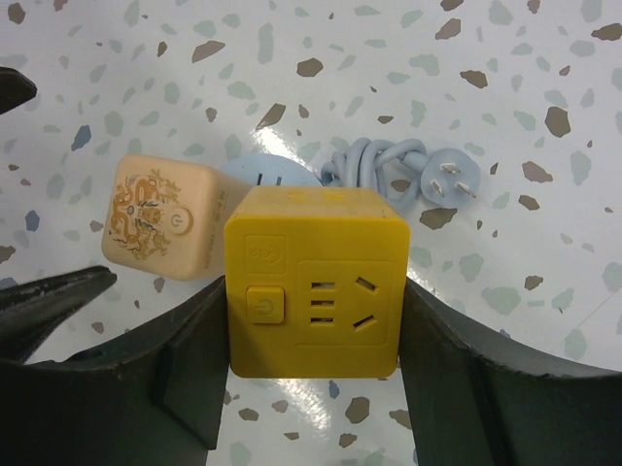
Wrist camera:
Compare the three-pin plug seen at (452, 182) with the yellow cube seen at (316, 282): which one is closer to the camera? the yellow cube
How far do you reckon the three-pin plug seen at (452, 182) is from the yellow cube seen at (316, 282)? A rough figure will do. roughly 0.15 m
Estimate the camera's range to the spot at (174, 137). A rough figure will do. roughly 0.28 m
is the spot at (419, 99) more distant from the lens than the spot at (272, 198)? yes
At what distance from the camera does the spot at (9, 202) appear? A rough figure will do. roughly 0.29 m
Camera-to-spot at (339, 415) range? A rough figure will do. roughly 0.25 m
